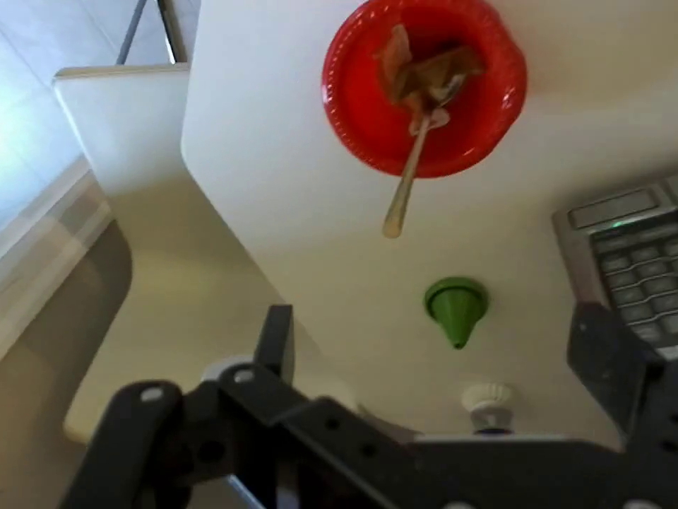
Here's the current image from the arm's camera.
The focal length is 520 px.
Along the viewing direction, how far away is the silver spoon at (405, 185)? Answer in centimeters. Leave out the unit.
42.3
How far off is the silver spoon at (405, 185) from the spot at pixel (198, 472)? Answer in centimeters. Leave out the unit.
33.8
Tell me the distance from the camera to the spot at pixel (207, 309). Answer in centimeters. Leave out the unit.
89.4
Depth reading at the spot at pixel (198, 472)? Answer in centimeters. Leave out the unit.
11.3
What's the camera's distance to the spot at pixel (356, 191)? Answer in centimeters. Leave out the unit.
50.6
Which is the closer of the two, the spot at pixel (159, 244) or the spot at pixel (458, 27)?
spot at pixel (458, 27)
